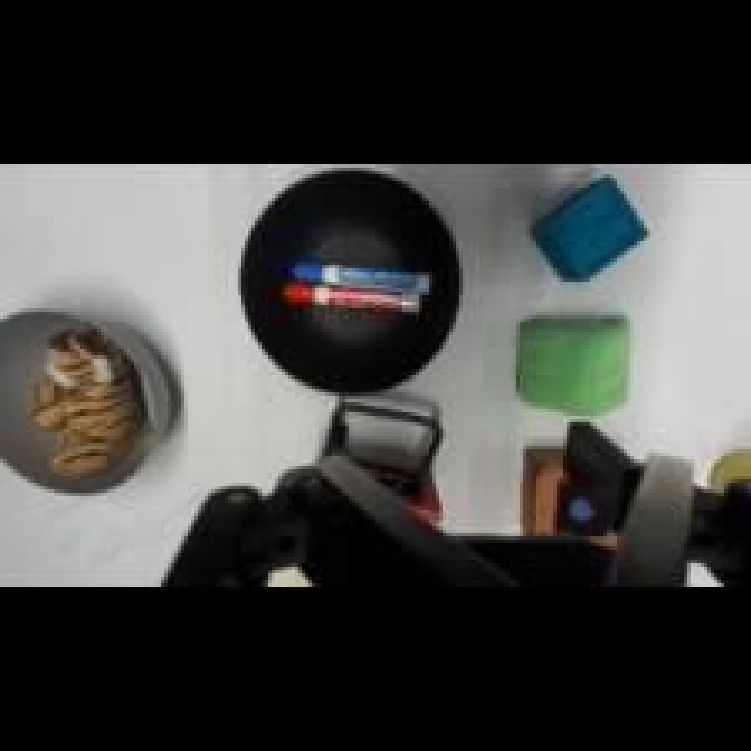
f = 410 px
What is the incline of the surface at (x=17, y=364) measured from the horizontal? 61°
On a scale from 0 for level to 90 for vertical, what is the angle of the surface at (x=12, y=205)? 0°
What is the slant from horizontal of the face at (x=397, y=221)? 62°
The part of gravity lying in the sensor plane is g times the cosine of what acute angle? 77°
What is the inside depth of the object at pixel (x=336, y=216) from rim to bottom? 2 inches
